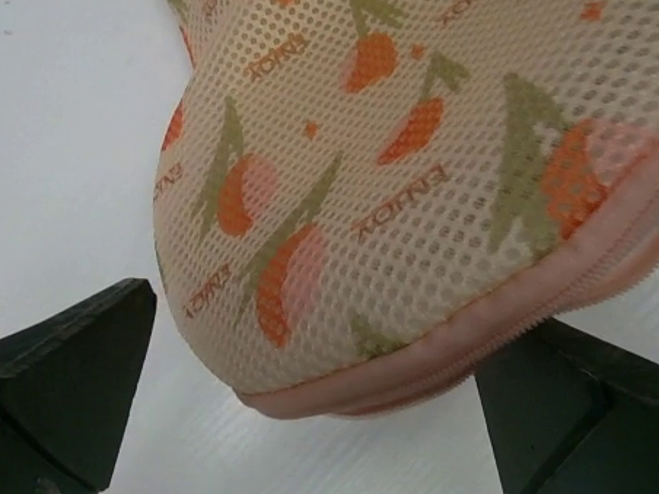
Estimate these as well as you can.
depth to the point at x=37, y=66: 261mm
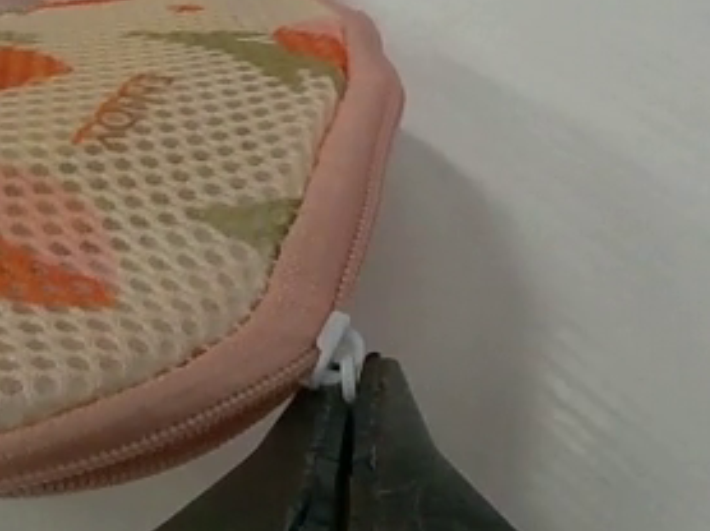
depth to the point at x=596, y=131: 236mm
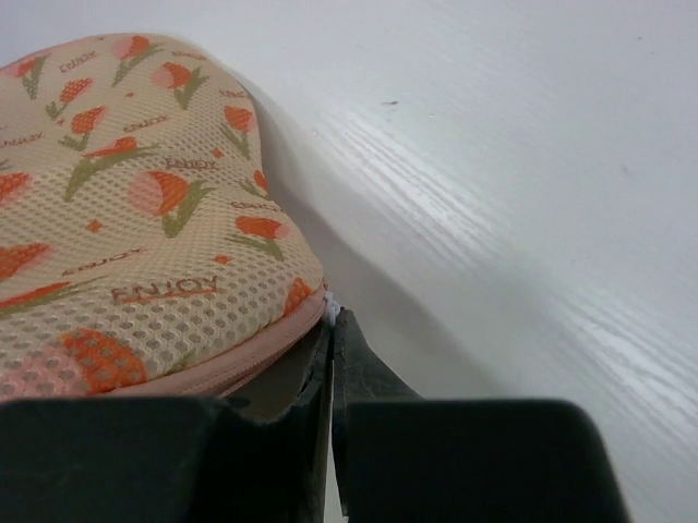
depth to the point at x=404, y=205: 227mm
